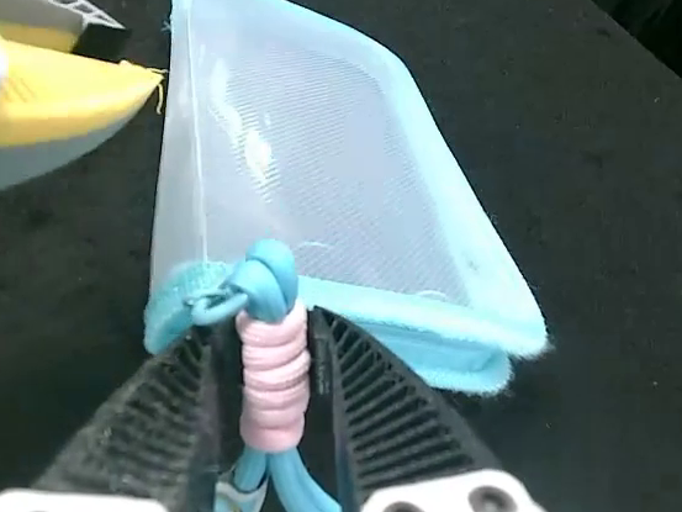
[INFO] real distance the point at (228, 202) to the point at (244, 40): 11.3 centimetres
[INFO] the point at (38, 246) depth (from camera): 22.2 centimetres
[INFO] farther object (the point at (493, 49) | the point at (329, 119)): The point at (493, 49)
